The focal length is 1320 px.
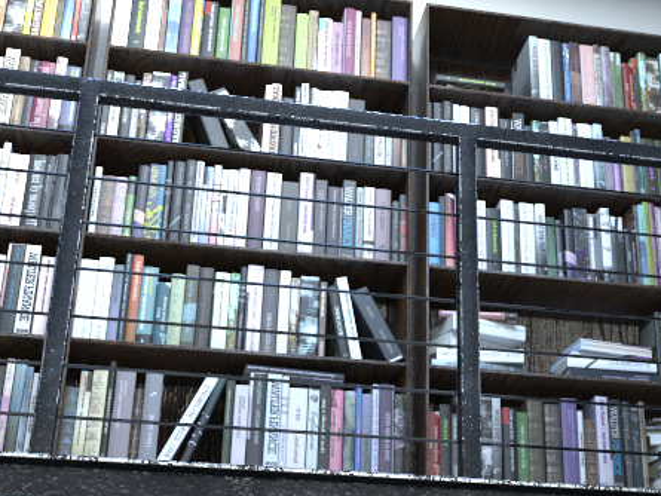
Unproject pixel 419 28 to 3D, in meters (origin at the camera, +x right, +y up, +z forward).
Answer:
(0.27, 0.67, 3.98)

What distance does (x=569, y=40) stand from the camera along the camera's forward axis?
403 centimetres

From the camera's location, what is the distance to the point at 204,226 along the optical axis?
3.51 metres

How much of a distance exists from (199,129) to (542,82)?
103 cm

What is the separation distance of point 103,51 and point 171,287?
36.7 inches

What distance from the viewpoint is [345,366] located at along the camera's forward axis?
342 centimetres

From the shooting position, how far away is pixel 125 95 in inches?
113

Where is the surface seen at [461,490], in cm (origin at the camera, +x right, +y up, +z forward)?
(26, -48, 263)

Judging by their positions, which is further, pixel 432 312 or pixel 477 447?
pixel 432 312

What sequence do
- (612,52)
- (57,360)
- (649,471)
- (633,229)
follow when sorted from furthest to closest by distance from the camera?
(612,52)
(633,229)
(649,471)
(57,360)

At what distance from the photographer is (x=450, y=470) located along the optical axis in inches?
131

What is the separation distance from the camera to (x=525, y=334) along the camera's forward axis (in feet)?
11.7

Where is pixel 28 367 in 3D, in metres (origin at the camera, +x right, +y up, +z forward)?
(-0.72, -0.29, 3.28)

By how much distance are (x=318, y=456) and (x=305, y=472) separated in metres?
0.75

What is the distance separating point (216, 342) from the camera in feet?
11.1

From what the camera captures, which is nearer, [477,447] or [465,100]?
[477,447]

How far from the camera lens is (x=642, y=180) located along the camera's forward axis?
12.5 ft

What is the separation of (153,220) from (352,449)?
793 millimetres

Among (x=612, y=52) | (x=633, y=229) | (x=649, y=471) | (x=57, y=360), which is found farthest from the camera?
(x=612, y=52)

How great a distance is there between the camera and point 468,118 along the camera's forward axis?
12.5ft

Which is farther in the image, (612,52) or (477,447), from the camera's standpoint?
(612,52)

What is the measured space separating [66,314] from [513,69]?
6.35ft

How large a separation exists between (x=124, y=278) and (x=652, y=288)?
144cm
